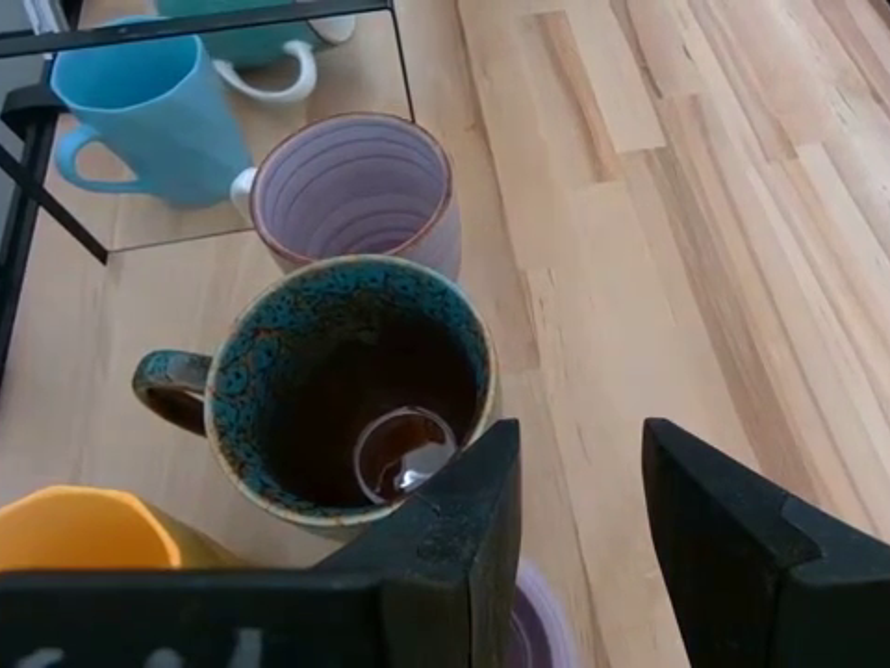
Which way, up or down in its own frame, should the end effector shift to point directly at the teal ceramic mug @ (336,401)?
You'd move down.
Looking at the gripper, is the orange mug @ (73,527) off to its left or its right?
It's left for the orange mug @ (73,527).
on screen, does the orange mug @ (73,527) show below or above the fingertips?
The orange mug @ (73,527) appears below the fingertips in the image.
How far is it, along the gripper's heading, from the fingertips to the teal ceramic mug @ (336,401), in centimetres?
Approx. 15.0 centimetres.
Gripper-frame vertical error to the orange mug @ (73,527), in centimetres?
Move the gripper 7.6 centimetres down.
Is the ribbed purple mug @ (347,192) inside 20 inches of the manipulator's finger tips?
Yes
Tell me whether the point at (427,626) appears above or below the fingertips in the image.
The point at (427,626) appears below the fingertips in the image.
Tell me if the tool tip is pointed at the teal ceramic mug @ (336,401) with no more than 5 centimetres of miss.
No
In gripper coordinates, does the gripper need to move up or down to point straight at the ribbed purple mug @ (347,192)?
Go up.
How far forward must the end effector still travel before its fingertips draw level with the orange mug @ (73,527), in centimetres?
7.3 centimetres forward.
